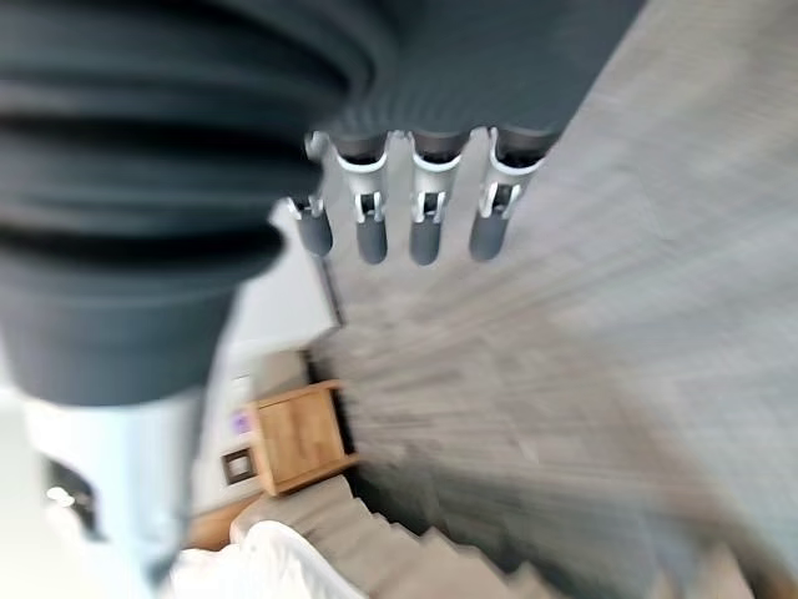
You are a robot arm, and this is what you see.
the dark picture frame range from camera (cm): 182
